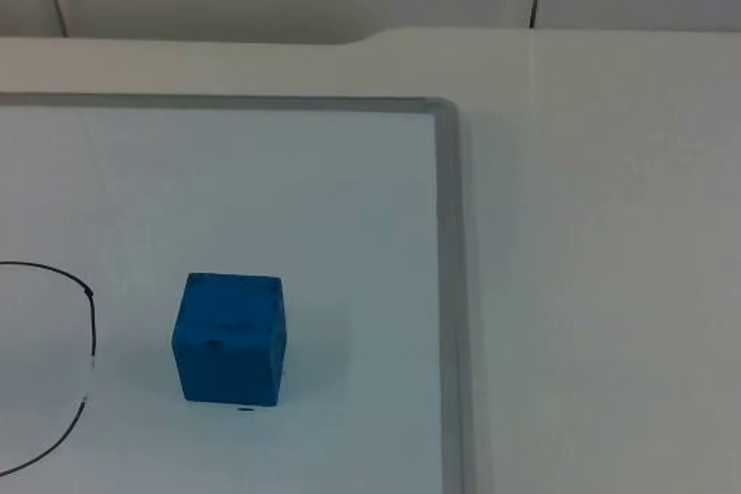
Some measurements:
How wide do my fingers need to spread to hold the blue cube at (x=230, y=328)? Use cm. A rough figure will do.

6 centimeters

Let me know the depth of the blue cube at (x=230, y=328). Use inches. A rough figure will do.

17 inches

